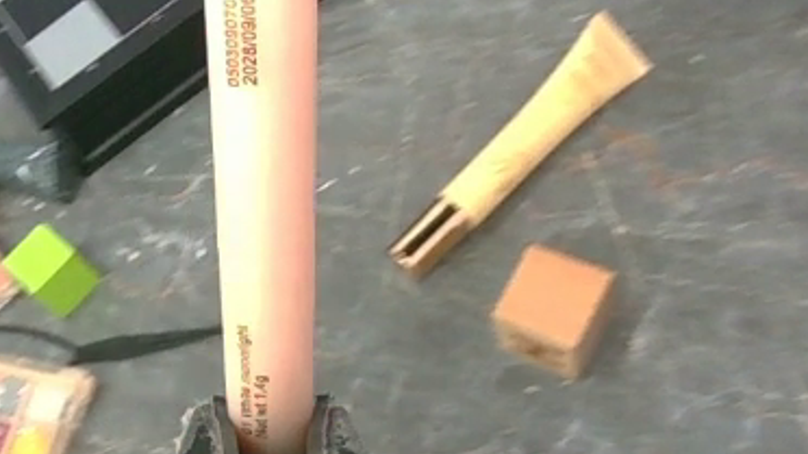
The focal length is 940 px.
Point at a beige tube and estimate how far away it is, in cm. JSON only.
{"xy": [522, 142], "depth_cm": 34.9}
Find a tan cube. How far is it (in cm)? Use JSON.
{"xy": [554, 309], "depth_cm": 30.5}
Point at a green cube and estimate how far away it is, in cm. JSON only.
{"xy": [51, 268], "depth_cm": 38.2}
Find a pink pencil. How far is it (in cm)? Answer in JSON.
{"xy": [266, 120], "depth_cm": 10.8}
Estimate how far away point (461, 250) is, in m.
0.356
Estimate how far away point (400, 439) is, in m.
0.333
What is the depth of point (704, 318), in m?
0.319
